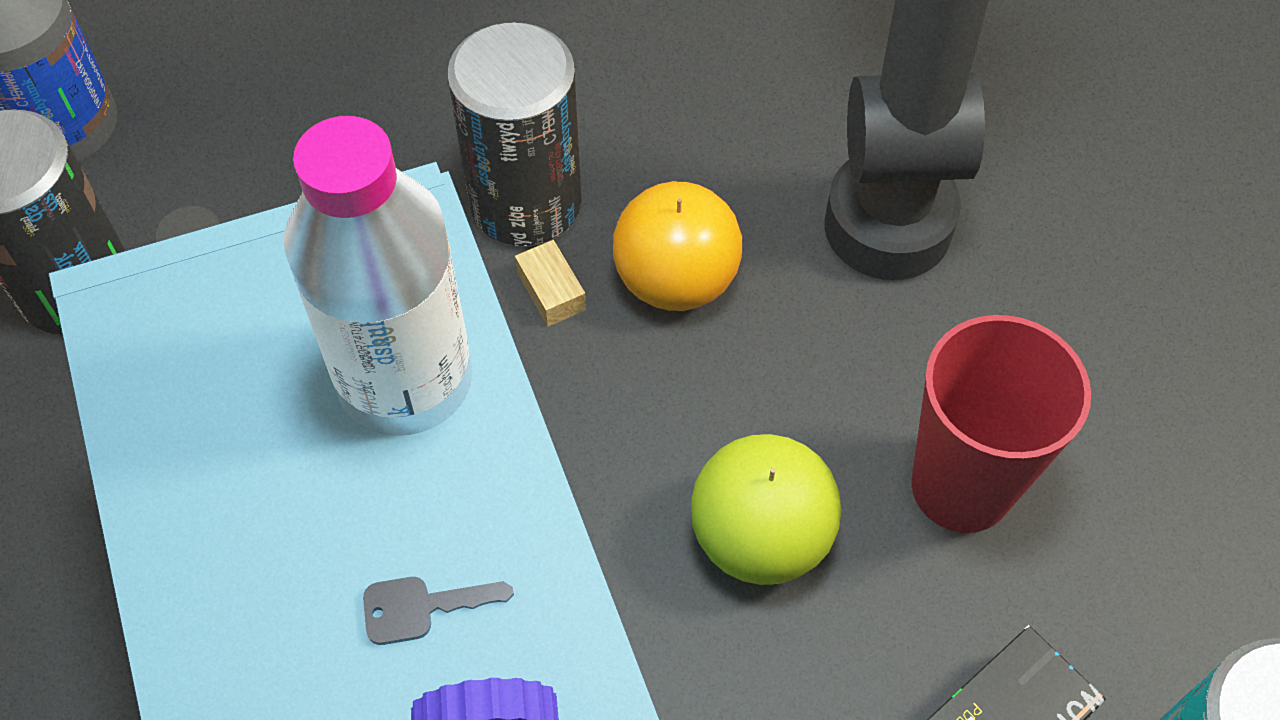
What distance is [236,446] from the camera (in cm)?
55.3

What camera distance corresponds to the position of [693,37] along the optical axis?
924mm

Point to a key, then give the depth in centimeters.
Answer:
[417,606], 51.8 centimeters

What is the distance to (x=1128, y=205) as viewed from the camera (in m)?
0.859

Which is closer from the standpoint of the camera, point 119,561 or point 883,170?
point 119,561

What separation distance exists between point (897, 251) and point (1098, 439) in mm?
148

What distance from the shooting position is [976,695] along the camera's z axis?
0.671m

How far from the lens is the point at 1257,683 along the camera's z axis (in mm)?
601

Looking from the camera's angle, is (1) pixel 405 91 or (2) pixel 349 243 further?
(1) pixel 405 91

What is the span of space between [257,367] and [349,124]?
15.1cm

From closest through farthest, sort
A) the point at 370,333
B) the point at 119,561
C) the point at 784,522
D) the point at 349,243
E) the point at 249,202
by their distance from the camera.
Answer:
the point at 349,243
the point at 370,333
the point at 119,561
the point at 784,522
the point at 249,202

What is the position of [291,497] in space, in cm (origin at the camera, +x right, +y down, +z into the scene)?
(-13.0, 5.1, 54.3)

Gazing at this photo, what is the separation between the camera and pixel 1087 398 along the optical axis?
2.190ft

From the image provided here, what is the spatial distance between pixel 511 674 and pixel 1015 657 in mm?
282

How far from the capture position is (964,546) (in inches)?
29.52

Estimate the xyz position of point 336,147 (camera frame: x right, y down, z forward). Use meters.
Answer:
(-0.094, -0.066, 0.451)

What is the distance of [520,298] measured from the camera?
825mm

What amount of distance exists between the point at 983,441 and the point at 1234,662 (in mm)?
194
